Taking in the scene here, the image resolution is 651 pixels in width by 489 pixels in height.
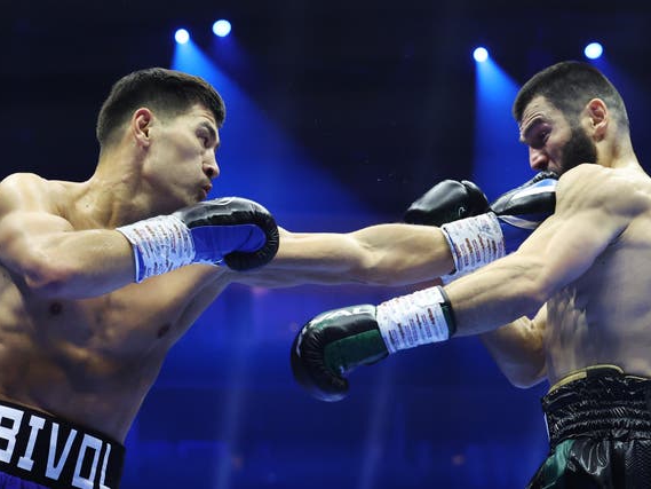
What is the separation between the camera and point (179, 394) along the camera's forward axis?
630 cm

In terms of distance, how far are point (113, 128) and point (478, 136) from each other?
364 centimetres

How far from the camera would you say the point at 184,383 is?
20.8 ft

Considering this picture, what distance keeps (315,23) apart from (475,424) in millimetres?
2967

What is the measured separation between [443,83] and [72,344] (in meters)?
3.96

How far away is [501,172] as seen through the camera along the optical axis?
594cm

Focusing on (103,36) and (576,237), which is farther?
(103,36)

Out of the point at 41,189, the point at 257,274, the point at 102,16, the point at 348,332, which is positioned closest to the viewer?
the point at 348,332

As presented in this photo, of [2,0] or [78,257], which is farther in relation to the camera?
[2,0]

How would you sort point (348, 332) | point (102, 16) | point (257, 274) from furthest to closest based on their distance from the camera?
point (102, 16) → point (257, 274) → point (348, 332)

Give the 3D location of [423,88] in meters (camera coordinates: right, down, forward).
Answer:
(0.65, -1.03, 5.71)

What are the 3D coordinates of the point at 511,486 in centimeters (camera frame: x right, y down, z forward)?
(128, 165, 590)

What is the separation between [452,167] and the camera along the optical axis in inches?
234

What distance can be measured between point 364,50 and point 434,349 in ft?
7.36

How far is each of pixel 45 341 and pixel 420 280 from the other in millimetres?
1106

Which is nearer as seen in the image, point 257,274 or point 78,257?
point 78,257

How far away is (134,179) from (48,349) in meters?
0.58

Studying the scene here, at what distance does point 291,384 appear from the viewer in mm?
6408

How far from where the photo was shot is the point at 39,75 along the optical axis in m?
5.68

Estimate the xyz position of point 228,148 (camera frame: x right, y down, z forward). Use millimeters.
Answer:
(-670, -662, 5982)

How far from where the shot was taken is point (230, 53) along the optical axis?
18.7ft

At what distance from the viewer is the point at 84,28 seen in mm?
5461

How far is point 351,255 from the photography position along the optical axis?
2.66 metres
